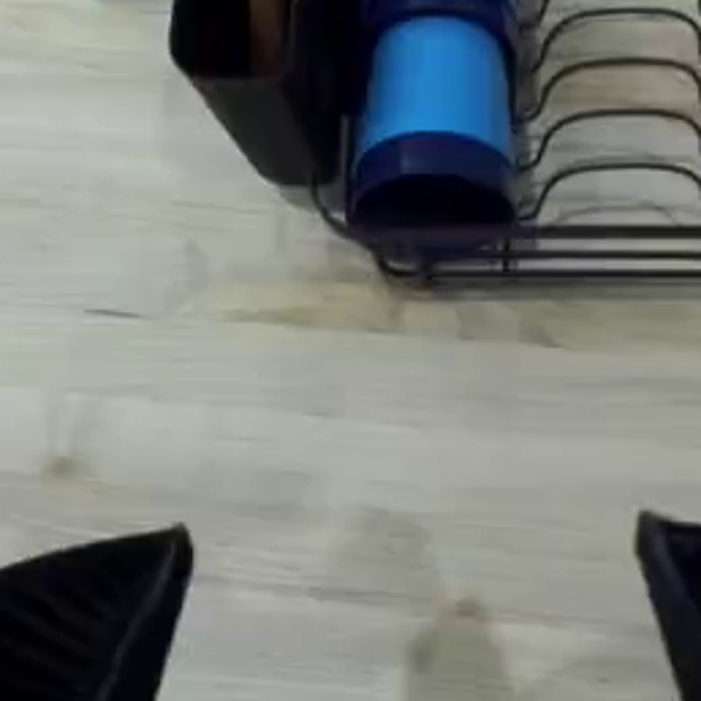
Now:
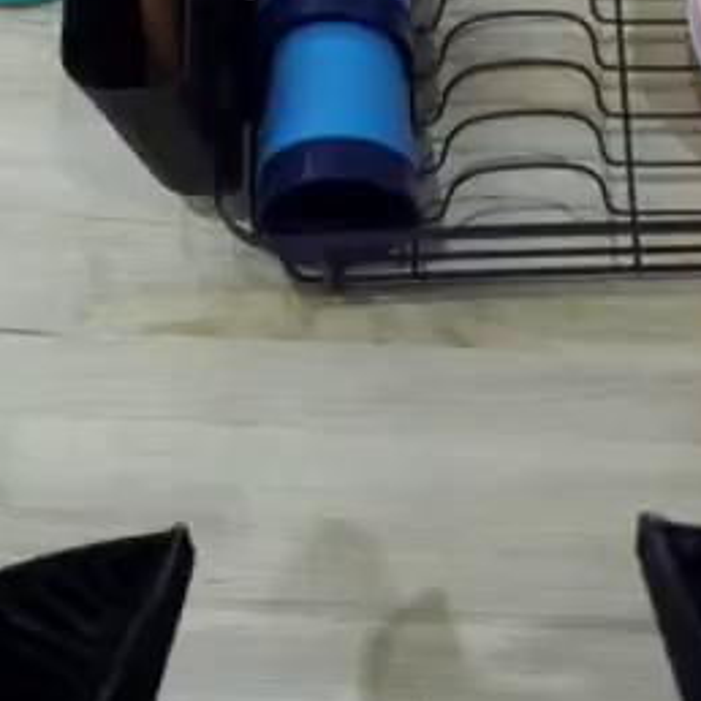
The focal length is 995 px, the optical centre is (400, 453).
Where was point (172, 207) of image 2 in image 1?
[269, 197]
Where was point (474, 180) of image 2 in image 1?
[570, 179]
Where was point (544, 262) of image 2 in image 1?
[637, 264]
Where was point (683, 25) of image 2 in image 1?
out of view
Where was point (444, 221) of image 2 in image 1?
[537, 219]
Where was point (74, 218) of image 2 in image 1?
[172, 205]
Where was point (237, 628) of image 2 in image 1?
[303, 618]
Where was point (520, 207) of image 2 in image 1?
[615, 208]
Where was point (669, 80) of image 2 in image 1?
out of view
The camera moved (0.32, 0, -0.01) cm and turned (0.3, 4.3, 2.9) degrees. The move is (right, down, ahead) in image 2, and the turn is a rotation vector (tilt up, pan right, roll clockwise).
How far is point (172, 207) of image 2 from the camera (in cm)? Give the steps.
In image 1: (269, 197)
Lens distortion: small
With the camera's turn undone = (269, 197) rotated by (-0.3, -4.3, -2.9) degrees = (179, 208)
Shift in x = 179 − 172 = 7 px, too small to triangulate
Depth by eye ≈ 52.4 cm
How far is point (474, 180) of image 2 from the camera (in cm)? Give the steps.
In image 1: (570, 179)
Lens distortion: small
With the camera's turn undone = (570, 179) rotated by (-0.3, -4.3, -2.9) degrees = (480, 181)
Shift in x = 480 − 474 = 6 px, too small to triangulate
Depth by eye ≈ 51.9 cm
